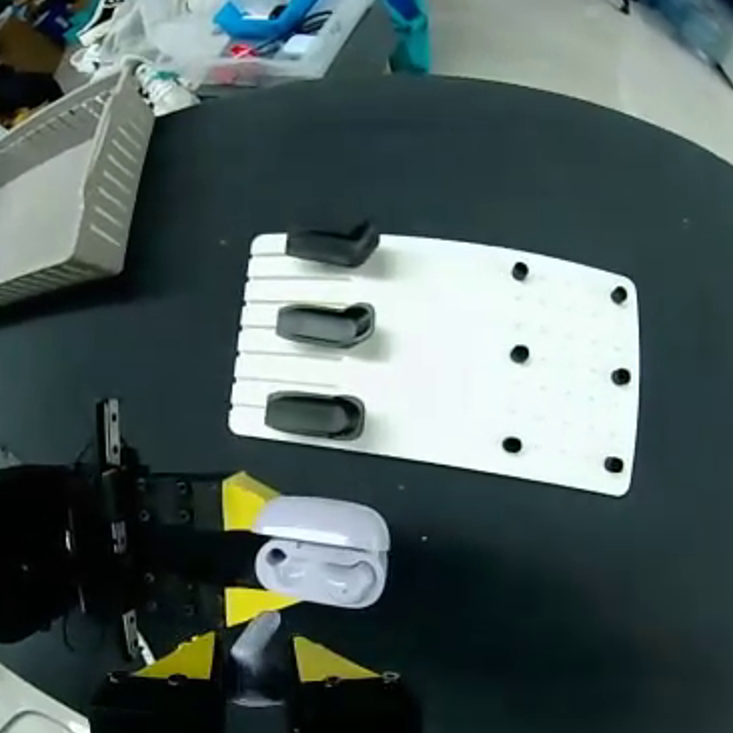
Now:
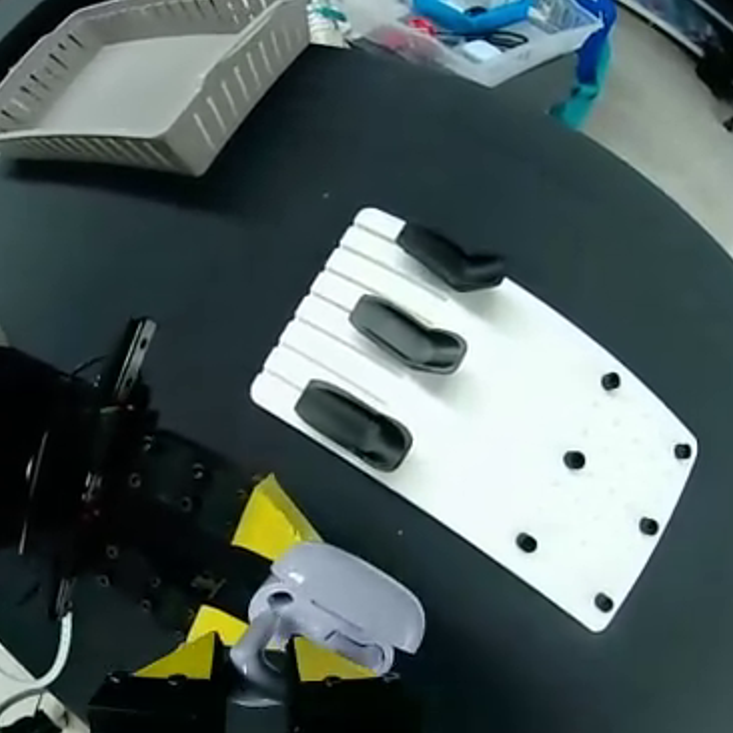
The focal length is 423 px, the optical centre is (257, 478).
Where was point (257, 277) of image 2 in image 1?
[197, 334]
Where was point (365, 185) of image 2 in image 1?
[250, 218]
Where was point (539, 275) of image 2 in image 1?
[418, 217]
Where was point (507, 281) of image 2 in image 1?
[385, 237]
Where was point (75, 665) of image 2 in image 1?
hidden
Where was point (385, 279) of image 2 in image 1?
[294, 287]
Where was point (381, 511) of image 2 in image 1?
[376, 476]
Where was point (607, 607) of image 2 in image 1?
[619, 467]
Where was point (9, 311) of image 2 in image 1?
[13, 439]
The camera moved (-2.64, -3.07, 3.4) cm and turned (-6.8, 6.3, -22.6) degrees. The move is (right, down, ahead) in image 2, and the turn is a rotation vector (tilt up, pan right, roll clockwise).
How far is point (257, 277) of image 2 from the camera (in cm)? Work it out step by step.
Match in image 1: (197, 334)
Lens distortion: too large to triangulate
Depth by eye: about 27.2 cm
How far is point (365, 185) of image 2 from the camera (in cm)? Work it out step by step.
Match in image 1: (250, 218)
Lens distortion: too large to triangulate
Depth by eye: about 24.5 cm
